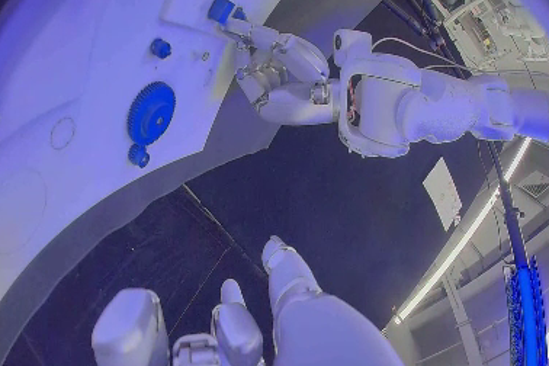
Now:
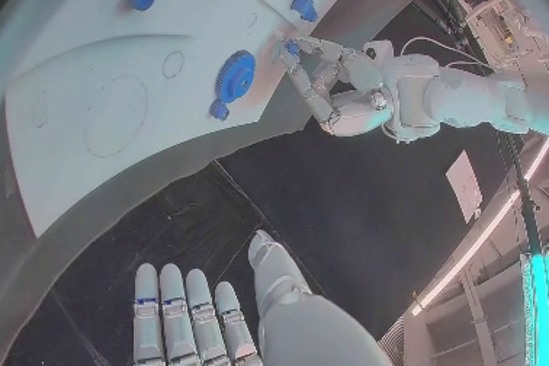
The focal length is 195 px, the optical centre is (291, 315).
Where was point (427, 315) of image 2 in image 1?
[411, 322]
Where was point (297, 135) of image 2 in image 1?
[261, 154]
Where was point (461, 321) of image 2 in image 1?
[445, 325]
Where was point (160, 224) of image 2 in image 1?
[123, 257]
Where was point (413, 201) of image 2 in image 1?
[389, 213]
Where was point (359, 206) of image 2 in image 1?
[332, 223]
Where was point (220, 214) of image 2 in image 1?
[185, 241]
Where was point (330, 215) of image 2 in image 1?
[301, 235]
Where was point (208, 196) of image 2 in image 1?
[173, 223]
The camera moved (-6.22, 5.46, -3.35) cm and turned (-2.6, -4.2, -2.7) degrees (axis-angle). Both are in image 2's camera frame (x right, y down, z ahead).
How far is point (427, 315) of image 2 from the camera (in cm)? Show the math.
Match in image 1: (411, 322)
Lens distortion: too large to triangulate
Estimated depth ≈ 265.8 cm
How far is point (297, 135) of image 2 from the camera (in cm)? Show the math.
Match in image 1: (261, 154)
Lens distortion: too large to triangulate
Estimated depth ≈ 76.2 cm
